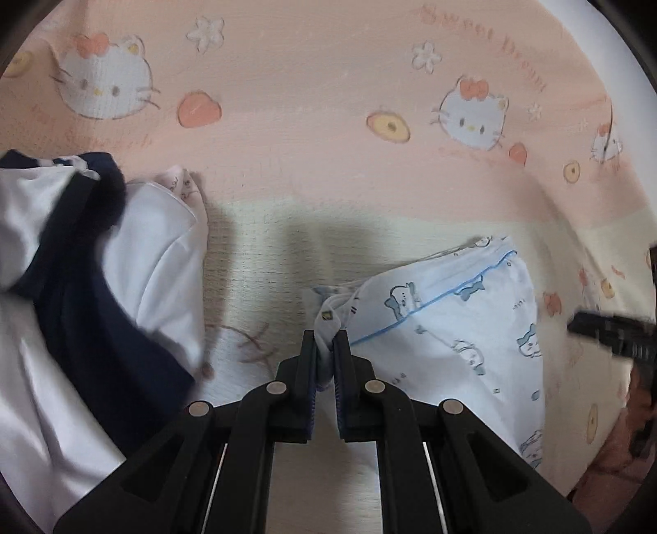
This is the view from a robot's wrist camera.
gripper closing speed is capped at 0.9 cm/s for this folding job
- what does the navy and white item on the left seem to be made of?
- soft woven fabric
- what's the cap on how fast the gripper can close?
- the gripper's closing speed is capped at 0.9 cm/s.
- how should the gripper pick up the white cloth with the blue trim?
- pinch a fold of it gently and lift slowly so the fabric doesn't snag or stretch.
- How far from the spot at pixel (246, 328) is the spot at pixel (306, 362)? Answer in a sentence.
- The distance of the spot at pixel (306, 362) from the spot at pixel (246, 328) is about 12.2cm.
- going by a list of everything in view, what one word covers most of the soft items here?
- fabric
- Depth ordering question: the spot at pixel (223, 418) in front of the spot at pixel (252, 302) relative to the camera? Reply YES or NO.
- YES.
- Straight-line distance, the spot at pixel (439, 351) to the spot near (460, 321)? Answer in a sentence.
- The distance separating the spot at pixel (439, 351) and the spot near (460, 321) is roughly 3.3cm.
